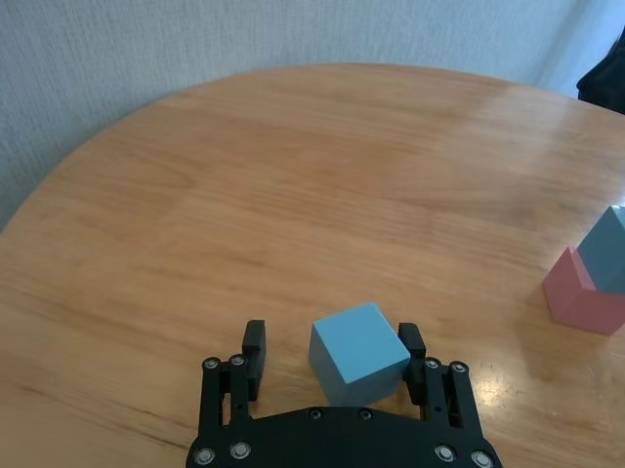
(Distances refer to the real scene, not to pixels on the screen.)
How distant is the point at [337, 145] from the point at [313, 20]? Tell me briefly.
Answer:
Looks like 24.9 centimetres.
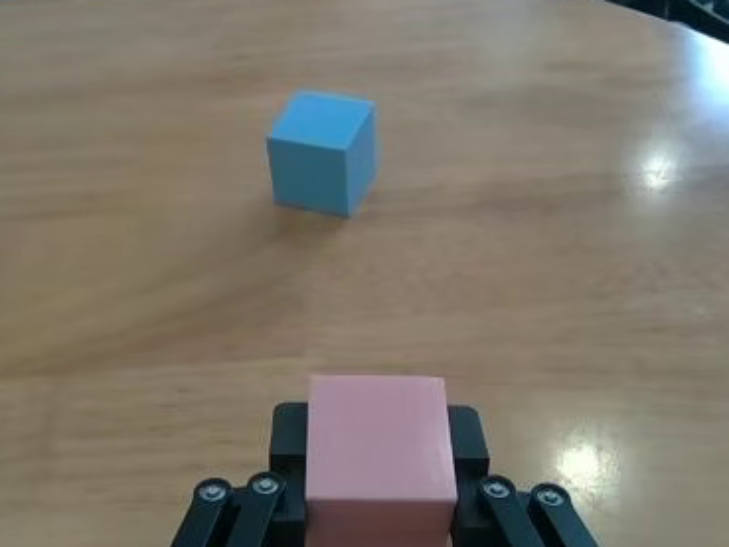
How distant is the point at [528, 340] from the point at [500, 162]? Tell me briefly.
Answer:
Looks like 8.9 centimetres.
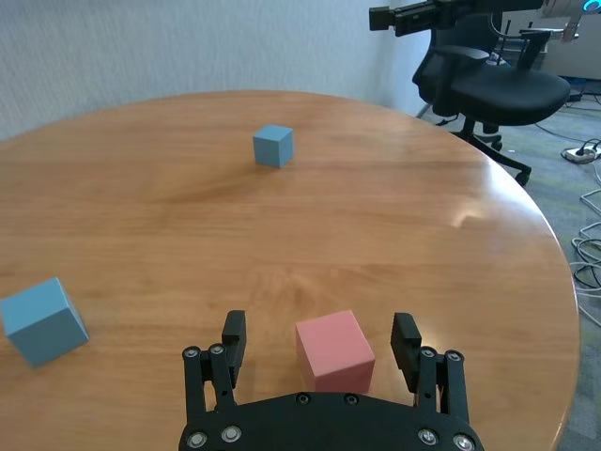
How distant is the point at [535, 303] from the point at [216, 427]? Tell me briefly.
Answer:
Looks like 21.7 centimetres.
